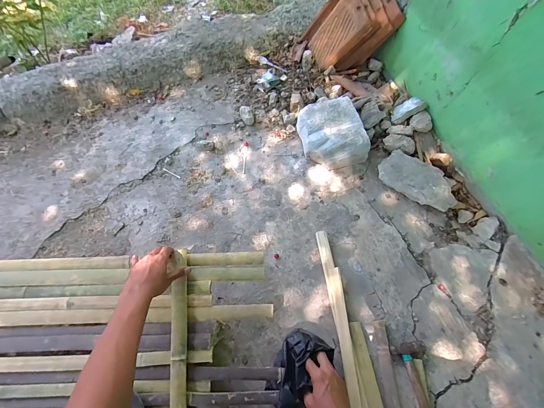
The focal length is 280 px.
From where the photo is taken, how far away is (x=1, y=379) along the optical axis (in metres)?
0.594

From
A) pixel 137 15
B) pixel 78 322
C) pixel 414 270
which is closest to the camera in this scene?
pixel 78 322

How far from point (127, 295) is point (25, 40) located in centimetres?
172.8

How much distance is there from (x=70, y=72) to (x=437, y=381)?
1.569m

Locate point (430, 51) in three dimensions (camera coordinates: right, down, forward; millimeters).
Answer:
(530, -511, 925)

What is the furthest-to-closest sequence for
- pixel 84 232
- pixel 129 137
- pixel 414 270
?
pixel 129 137, pixel 84 232, pixel 414 270

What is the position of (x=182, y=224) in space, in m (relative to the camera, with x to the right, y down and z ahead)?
(-0.277, 0.064, 0.860)

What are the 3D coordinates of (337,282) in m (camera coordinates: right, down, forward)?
(0.174, 0.207, 0.732)

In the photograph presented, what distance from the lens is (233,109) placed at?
1115mm

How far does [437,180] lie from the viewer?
2.858ft

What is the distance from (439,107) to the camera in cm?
94.0

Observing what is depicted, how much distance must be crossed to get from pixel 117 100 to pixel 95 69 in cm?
13.6

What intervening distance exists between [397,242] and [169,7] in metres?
2.637

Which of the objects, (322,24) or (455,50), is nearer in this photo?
(455,50)

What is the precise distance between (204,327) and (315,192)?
0.525m

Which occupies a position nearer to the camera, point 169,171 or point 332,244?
point 332,244

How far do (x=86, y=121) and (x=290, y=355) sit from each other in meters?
1.121

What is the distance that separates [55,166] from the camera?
0.992 m

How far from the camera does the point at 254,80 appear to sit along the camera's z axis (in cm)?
117.2

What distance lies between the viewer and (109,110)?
1117 mm

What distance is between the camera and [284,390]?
55.8cm

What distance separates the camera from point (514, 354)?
65.1 cm

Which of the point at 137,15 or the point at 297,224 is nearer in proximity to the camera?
the point at 297,224
